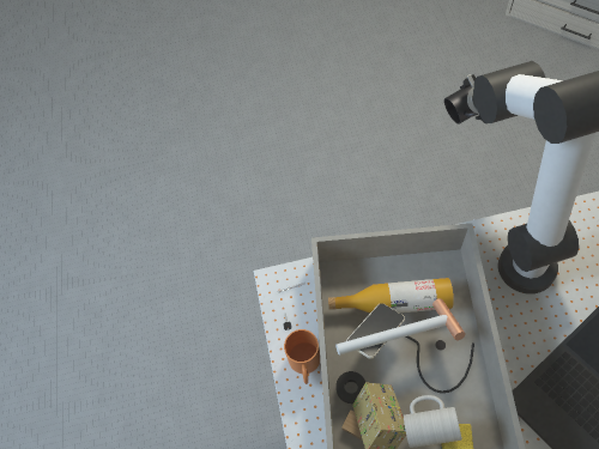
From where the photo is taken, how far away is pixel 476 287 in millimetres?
1360

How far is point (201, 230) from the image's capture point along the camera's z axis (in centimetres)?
234.6

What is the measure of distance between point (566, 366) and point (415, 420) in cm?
41.0

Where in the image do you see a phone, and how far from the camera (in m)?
(376, 325), 1.307 m

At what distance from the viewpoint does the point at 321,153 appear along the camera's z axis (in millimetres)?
2487

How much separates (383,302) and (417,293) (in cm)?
8.3

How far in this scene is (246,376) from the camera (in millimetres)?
2026

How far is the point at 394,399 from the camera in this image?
1.233 meters

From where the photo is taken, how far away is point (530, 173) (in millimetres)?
2344

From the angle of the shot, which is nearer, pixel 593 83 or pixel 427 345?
pixel 593 83

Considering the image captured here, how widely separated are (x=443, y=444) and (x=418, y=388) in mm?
142

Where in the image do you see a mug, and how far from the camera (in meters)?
(302, 351), 1.389 meters

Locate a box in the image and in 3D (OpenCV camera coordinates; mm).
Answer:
[379,418], at (167, 405, 1171)

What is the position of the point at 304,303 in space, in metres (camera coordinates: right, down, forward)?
(0.014, 0.204, 1.455)

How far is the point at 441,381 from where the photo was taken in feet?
4.343

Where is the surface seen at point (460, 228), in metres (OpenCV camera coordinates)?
(0.397, 0.009, 1.389)

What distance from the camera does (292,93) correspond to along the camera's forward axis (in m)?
2.674

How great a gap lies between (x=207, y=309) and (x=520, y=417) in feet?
4.087
